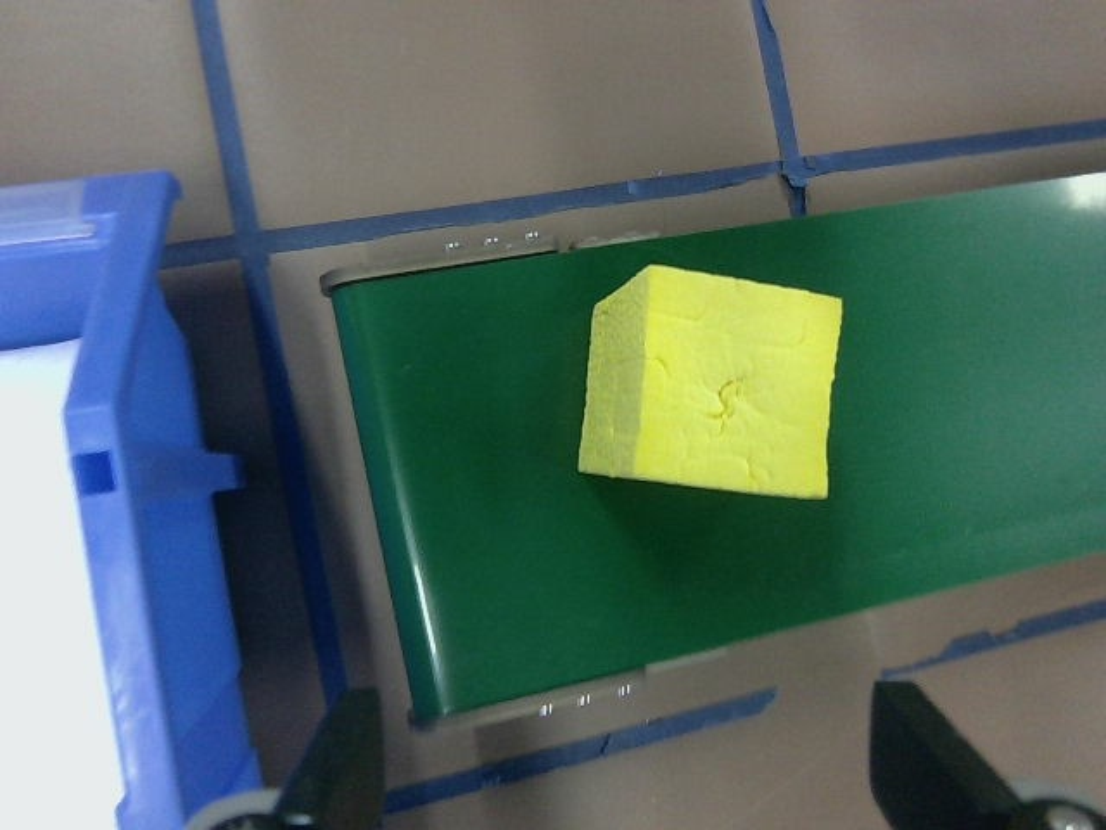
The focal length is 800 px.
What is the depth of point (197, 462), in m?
0.26
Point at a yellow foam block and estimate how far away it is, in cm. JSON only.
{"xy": [709, 363], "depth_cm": 22.4}
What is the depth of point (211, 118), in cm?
32.0
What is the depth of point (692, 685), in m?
0.34
